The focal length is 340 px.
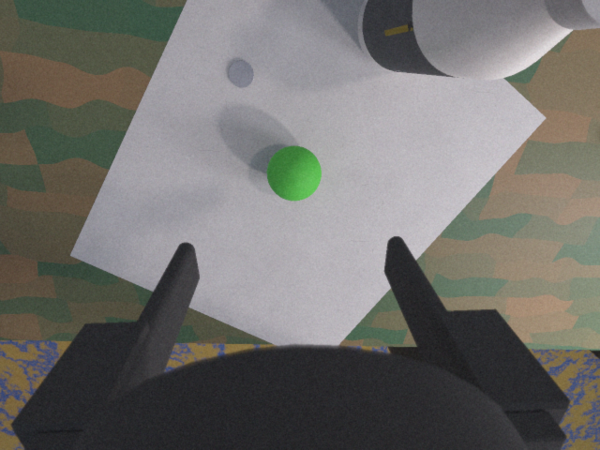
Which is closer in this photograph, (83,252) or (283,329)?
(83,252)

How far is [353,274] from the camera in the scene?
33.8 centimetres

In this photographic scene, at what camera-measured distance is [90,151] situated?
0.880ft

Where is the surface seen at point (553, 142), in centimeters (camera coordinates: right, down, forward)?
(22.0, -7.2, 29.4)

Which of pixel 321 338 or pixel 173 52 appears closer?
pixel 173 52

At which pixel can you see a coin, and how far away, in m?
(241, 74), 0.250 m

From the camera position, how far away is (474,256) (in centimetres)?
34.0

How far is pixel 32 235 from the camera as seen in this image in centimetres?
29.5

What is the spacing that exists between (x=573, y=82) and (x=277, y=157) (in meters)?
0.246

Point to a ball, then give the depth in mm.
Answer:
[293, 172], 245 mm

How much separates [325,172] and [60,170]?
215mm

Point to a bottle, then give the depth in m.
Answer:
(468,34), 0.127 m

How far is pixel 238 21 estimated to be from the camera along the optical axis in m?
0.237

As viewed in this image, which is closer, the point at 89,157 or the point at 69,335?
the point at 89,157

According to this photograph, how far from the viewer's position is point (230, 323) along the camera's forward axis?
0.354 meters

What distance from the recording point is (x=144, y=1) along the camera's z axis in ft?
0.750

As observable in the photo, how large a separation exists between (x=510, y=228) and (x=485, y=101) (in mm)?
128

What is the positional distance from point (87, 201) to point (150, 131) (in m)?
0.084

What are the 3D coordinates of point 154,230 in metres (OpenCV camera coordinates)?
(-0.130, 0.005, 0.301)

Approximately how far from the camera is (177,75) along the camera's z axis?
24.9 cm
